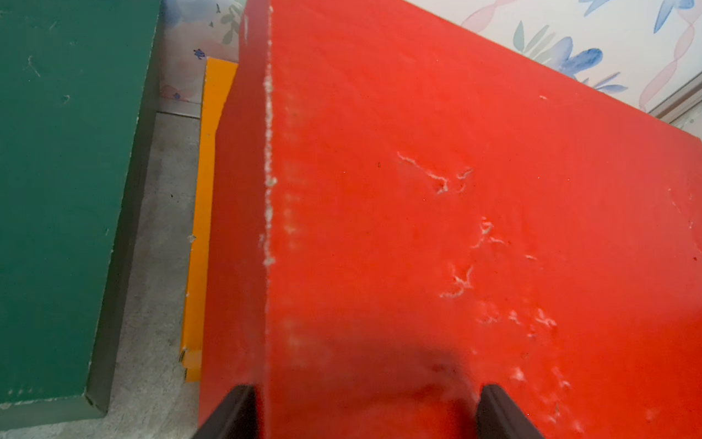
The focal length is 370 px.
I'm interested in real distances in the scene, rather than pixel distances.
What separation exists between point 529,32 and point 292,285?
0.493 meters

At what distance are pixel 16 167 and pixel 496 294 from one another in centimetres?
29.3

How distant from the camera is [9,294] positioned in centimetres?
21.6

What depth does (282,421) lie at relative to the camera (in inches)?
2.90

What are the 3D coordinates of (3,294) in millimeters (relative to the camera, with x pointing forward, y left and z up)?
(216, 188, -37)

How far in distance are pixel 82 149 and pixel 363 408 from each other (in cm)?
27.6

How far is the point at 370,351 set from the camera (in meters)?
0.086

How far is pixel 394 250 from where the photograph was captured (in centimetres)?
10.0

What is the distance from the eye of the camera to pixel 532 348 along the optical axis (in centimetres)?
11.4

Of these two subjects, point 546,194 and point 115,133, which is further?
point 115,133

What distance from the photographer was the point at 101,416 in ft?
0.965

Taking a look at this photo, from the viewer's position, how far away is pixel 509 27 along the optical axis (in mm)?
434

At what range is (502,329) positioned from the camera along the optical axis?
11.0cm

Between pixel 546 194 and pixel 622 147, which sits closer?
pixel 546 194

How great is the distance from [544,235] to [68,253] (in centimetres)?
26.1

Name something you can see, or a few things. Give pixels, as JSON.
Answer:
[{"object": "orange shoebox", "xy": [207, 196]}]

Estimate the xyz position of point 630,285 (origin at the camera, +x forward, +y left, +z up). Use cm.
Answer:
(15.8, -12.2, -2.7)

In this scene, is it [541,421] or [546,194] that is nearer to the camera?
[541,421]
